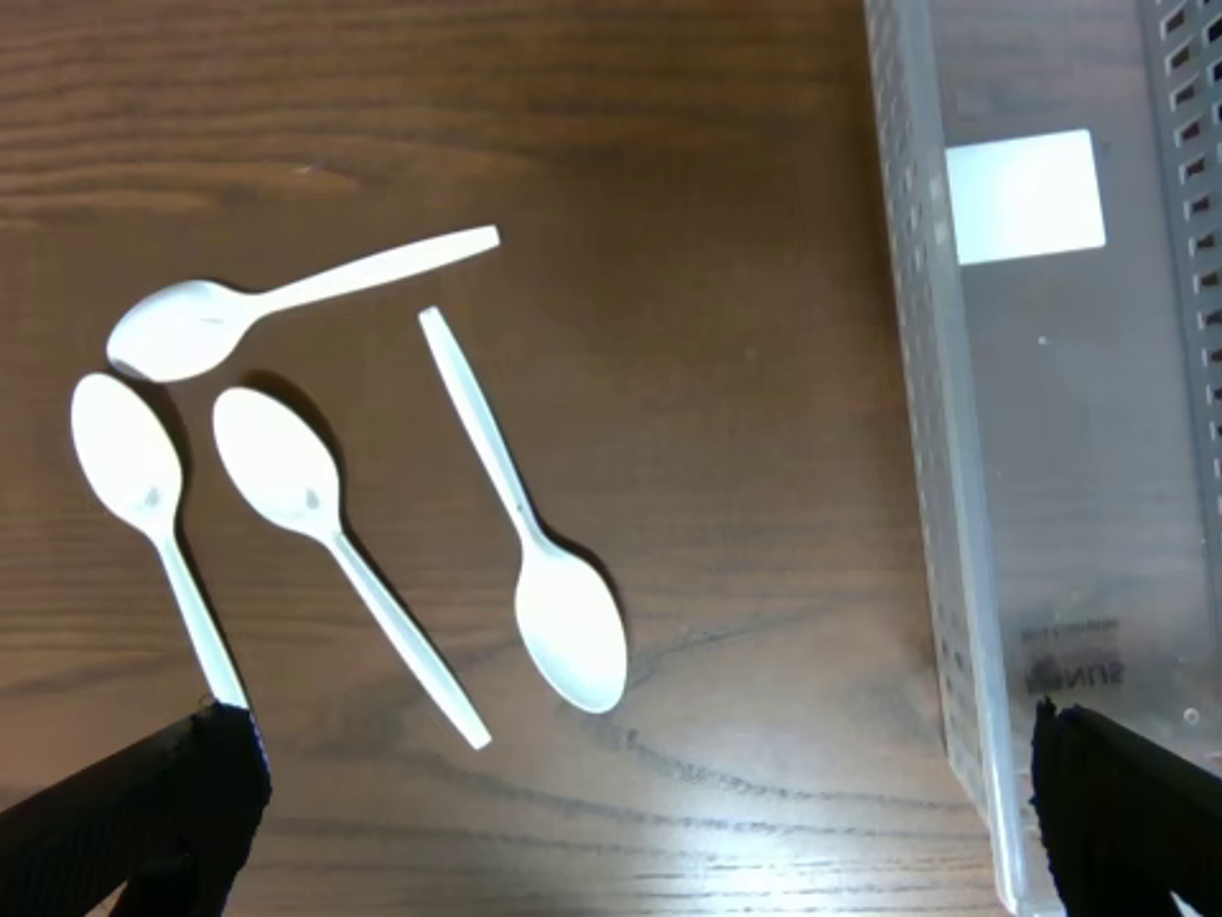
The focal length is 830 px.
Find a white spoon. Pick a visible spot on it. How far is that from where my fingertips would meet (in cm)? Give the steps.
Where the fingertips would meet: pixel (628, 753), depth ≈ 9.5 cm
White spoon: pixel (126, 447), depth ≈ 32.7 cm
Forward = object depth - fingertip depth = 32.7 - 9.5 = 23.2 cm
Right of the fingertips ≈ -20.3 cm
Down from the fingertips ≈ -3.9 cm
Total distance = √(forward² + right² + down²) = √(23.2² + (-20.3)² + (-3.9)²) = 31.1 cm
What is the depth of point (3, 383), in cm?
33.9
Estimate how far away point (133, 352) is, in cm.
33.3
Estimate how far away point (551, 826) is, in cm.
32.2
